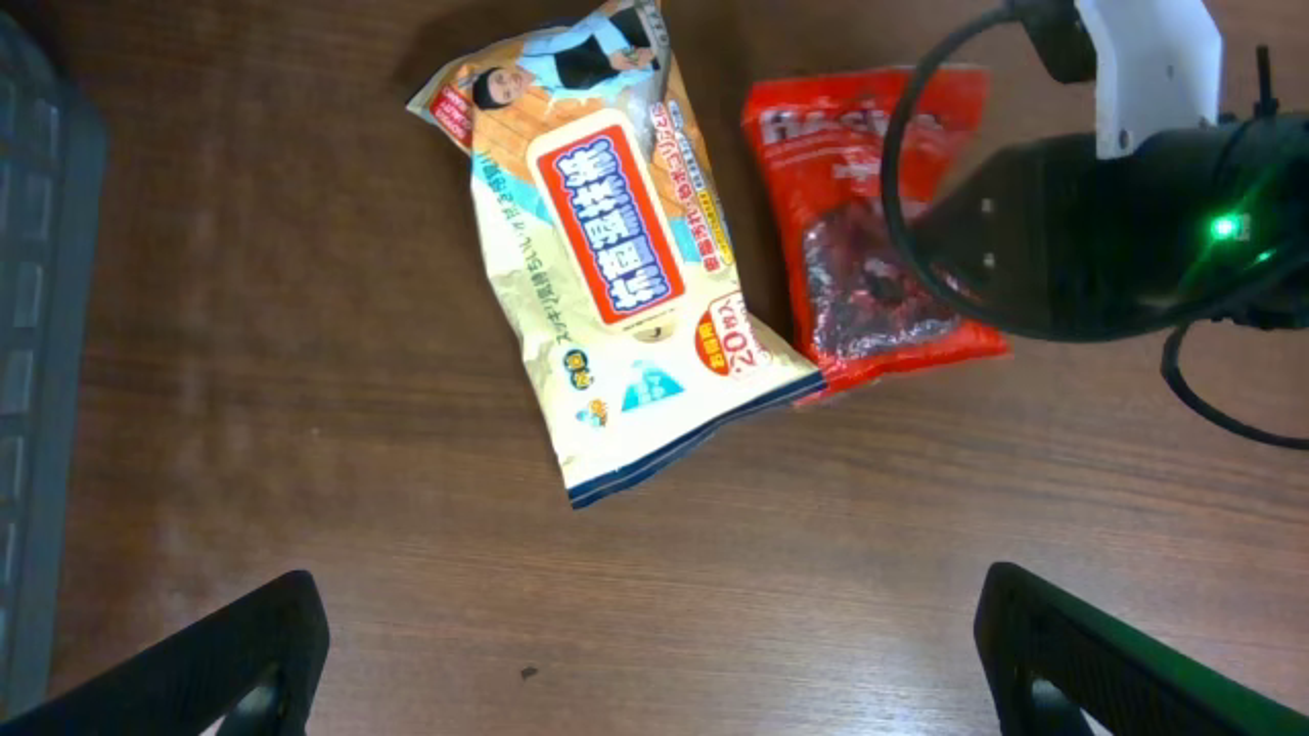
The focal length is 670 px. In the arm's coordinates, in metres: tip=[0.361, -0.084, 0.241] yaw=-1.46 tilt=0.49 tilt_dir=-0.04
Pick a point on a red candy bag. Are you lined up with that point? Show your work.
Red candy bag: at (874, 328)
Spot straight below the gripper: (615, 450)
Gap right in the image ~ 0.123 m
Gap up in the image ~ 0.061 m
Image right, in the arm's axes = (cos(yaw), sin(yaw)) = (cos(-1.46), sin(-1.46)) = (0.111, -0.994)
Image up, in the arm's axes = (-sin(yaw), cos(yaw)) = (0.994, 0.111)
Move = gap right * image right + gap up * image up = 0.123 * (0.111, -0.994) + 0.061 * (0.994, 0.111) = (0.074, -0.115) m
Target = tip + move = (0.361, -0.084) + (0.074, -0.115) = (0.435, -0.199) m
Length of the move = sqrt(0.074**2 + (-0.115)**2) = 0.137 m
Lined up (within 0.02 m)? 0.137 >= 0.02, so no
